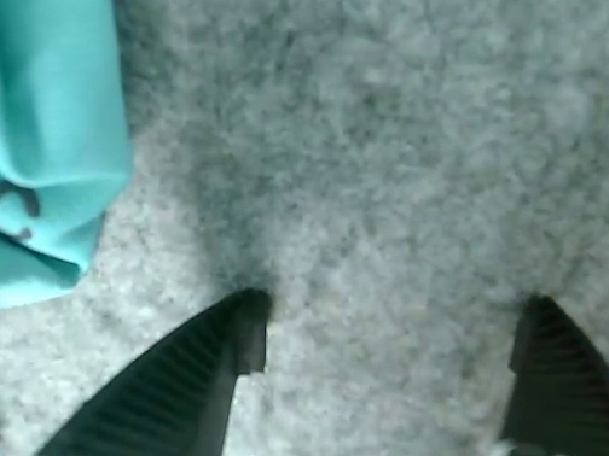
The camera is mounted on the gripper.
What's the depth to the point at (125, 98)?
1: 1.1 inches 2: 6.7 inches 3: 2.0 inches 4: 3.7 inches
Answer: 4
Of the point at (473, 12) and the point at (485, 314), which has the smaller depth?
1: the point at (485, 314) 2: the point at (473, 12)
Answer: 2
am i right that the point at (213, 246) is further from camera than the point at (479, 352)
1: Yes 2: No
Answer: 2
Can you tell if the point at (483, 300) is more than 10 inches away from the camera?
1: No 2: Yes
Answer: 1
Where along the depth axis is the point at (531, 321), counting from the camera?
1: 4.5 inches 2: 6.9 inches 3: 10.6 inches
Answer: 1
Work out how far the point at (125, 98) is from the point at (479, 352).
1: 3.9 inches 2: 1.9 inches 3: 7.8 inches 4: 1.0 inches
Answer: 1
